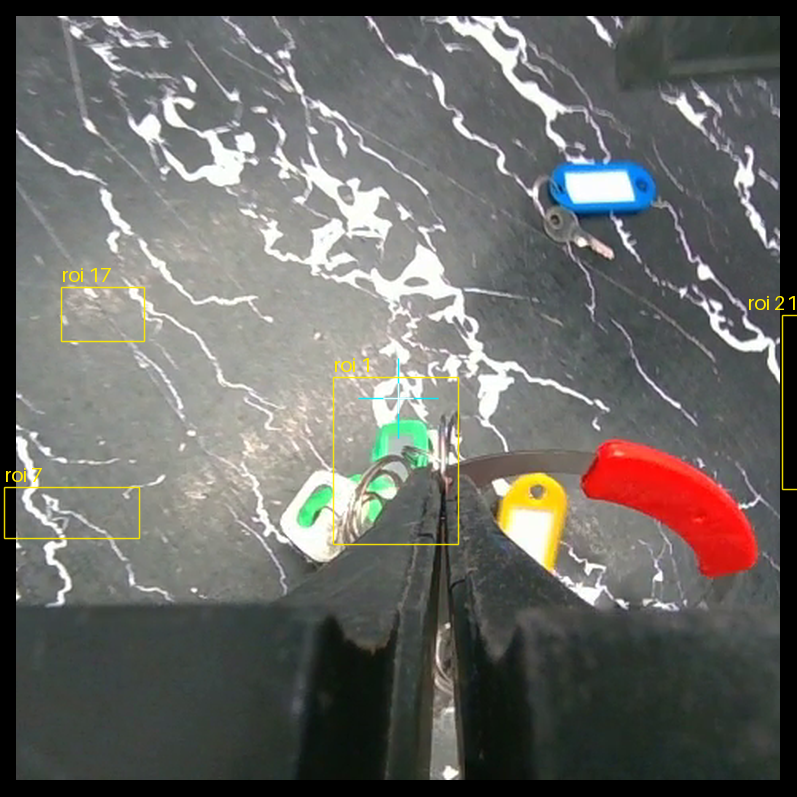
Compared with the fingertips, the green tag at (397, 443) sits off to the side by 0.017 m left.
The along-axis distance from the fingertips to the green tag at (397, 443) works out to 0.063 m.
